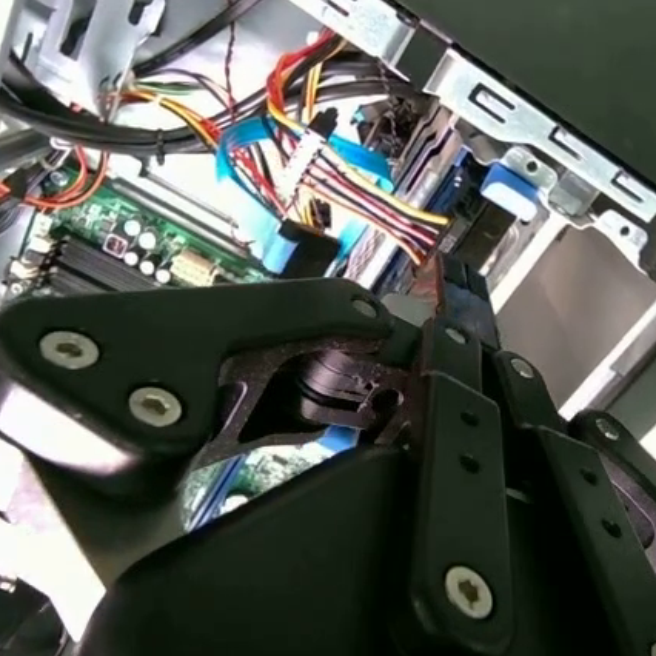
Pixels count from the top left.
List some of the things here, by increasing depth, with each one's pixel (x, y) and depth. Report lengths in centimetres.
multicolored wire bundle: [331, 180]; 17.4 cm
green circuit board: [103, 216]; 32.5 cm

